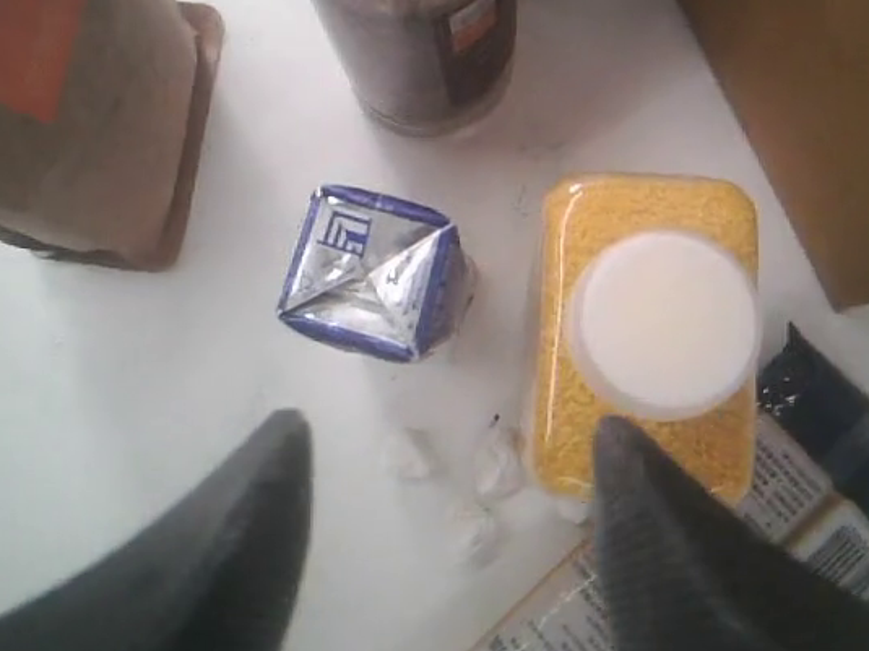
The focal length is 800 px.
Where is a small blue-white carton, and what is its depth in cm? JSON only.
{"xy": [369, 271], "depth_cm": 23.2}
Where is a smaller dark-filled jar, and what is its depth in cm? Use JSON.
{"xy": [402, 5], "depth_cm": 23.5}
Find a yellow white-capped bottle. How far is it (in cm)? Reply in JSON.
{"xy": [647, 338], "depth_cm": 16.4}
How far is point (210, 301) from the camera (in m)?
0.339
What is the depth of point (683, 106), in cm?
34.2
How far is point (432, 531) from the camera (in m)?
0.313
